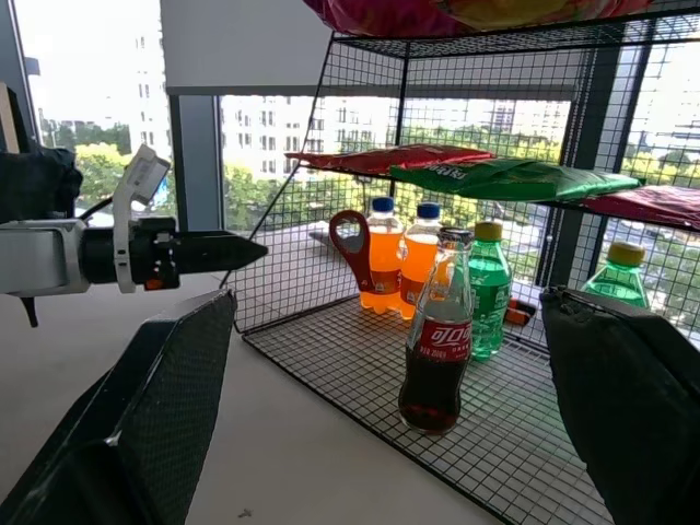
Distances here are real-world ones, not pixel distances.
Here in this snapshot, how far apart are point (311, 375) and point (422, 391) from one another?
0.134 meters

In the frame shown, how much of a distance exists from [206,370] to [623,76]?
2.779ft

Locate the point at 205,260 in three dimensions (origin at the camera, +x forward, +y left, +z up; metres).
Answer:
(0.381, 0.124, 0.001)

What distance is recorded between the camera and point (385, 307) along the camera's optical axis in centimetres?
60.0

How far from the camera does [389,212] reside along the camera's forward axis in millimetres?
572

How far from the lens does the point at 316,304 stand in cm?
62.0

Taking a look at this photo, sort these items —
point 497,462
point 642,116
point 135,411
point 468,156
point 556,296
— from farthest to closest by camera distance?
point 642,116 > point 468,156 > point 497,462 > point 556,296 > point 135,411

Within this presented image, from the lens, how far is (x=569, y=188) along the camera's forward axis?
0.316 meters

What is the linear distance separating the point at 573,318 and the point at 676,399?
1.02 inches

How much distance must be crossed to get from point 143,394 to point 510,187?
0.301 m

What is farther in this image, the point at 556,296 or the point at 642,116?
the point at 642,116

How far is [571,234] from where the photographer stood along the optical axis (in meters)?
0.817

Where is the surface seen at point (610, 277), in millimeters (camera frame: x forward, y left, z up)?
(406, -250, -14)

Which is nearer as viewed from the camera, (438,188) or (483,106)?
(438,188)

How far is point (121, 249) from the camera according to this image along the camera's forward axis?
35.6 centimetres

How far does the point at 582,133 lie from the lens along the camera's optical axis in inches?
29.53

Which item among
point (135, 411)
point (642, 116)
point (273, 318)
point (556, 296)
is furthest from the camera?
point (642, 116)

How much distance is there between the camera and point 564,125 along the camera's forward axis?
0.764 meters

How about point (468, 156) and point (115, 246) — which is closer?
point (115, 246)

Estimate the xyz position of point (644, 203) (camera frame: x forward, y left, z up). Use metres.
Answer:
(0.279, -0.194, 0.038)

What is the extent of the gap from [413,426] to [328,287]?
0.320 metres

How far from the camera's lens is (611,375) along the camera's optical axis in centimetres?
7.3

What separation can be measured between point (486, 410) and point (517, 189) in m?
0.224
